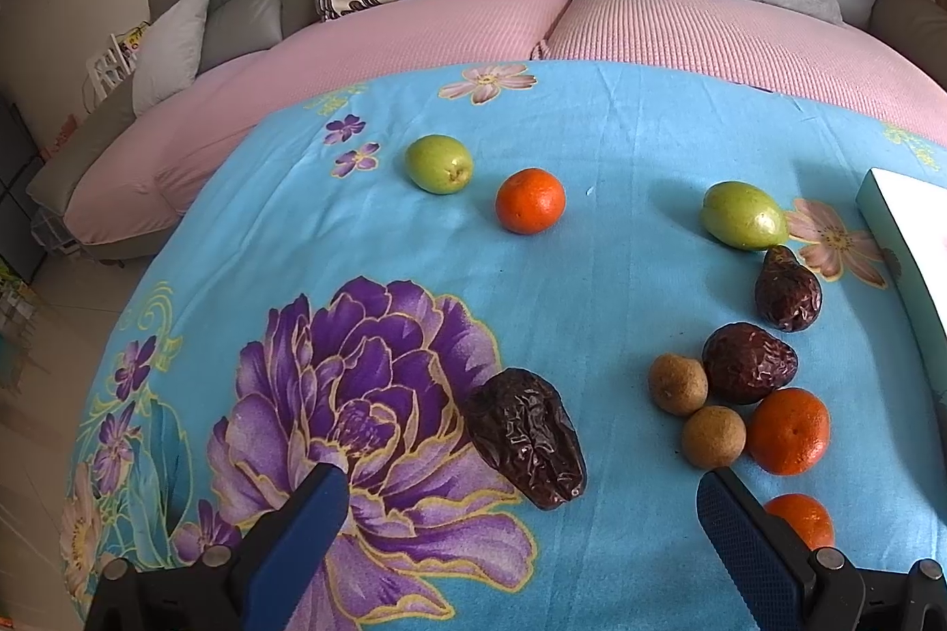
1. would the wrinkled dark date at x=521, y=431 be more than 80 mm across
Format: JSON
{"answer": false}
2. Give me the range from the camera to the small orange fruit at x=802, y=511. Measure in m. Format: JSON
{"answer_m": 0.119}
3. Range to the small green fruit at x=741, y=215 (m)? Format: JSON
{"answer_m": 0.190}
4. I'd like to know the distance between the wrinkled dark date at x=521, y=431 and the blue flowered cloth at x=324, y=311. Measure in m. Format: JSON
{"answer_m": 0.139}
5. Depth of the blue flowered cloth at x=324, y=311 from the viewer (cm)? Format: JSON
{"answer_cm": 21.6}
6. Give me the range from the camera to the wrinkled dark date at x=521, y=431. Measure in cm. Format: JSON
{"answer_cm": 14.6}
